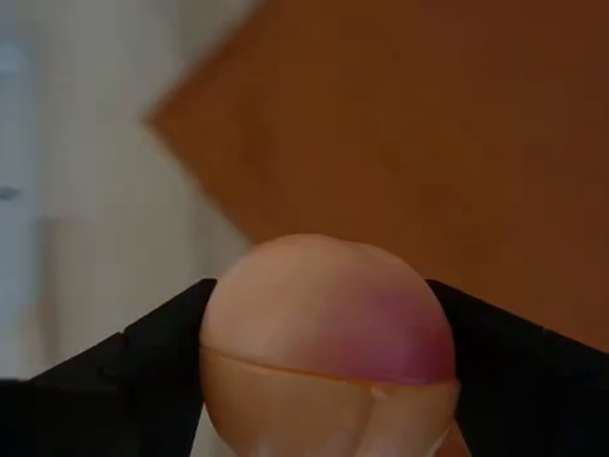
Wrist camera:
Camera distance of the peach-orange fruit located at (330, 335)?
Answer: 0.073 m
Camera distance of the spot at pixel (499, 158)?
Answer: 0.180 m
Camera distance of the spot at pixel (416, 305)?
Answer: 0.081 m
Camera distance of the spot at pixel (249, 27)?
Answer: 0.172 m
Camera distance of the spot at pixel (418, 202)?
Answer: 0.182 m
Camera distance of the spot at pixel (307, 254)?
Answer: 0.084 m
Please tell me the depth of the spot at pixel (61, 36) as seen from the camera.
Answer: 0.174 m
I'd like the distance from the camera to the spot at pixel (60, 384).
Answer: 0.054 m
